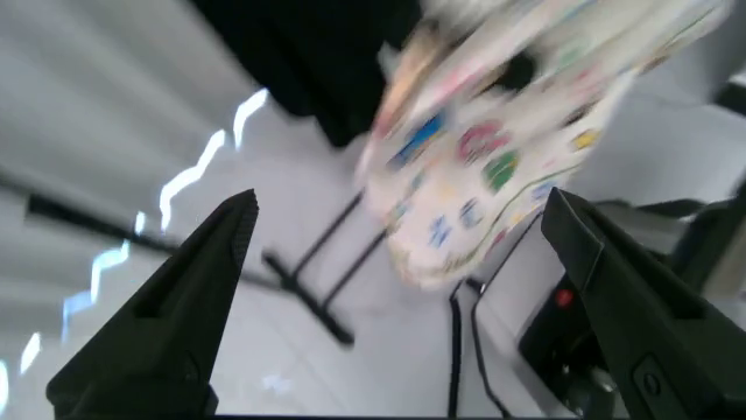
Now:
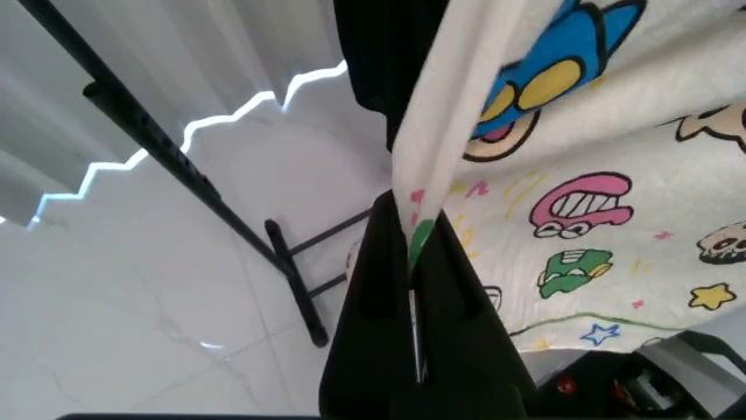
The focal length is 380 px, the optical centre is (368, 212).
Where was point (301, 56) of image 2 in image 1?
[235, 92]
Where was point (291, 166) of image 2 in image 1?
[266, 195]
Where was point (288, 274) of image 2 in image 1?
[299, 294]
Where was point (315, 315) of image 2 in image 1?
[334, 322]
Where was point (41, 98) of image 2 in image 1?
[21, 227]
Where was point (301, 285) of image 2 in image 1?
[312, 299]
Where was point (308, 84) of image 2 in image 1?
[252, 115]
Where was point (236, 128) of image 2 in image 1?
[204, 182]
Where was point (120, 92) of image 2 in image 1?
[55, 203]
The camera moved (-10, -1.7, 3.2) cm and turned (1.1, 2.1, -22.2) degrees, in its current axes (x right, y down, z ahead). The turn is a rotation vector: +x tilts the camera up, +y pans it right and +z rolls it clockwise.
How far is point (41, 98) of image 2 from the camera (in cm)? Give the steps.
Same point in image 1: (21, 227)
Lens distortion: small
Without the rotation = (21, 227) rotated by (-1.1, -2.1, 22.2) degrees = (15, 96)
Parallax in x = 15 - 41 = -26 px
Pixels from centre = 15 - 368 = -353 px
Depth = (focal length · move right - pixels from centre · move ahead) / parallax = (380 · (-10) - (-353) · 3.2) / (-26) = (-3800 - (-1129.6)) / (-26) = -2670.4 / (-26) = 102.7 cm
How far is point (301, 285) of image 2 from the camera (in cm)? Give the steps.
Same point in image 1: (312, 299)
Lens distortion: small
Without the rotation = (312, 299) rotated by (-1.1, -2.1, 22.2) degrees = (267, 277)
Parallax in x = 267 - 301 = -34 px
Pixels from centre = 267 - 368 = -101 px
Depth = (focal length · move right - pixels from centre · move ahead) / parallax = (380 · (-10) - (-101) · 3.2) / (-34) = (-3800 - (-323.2)) / (-34) = -3476.8 / (-34) = 102.3 cm
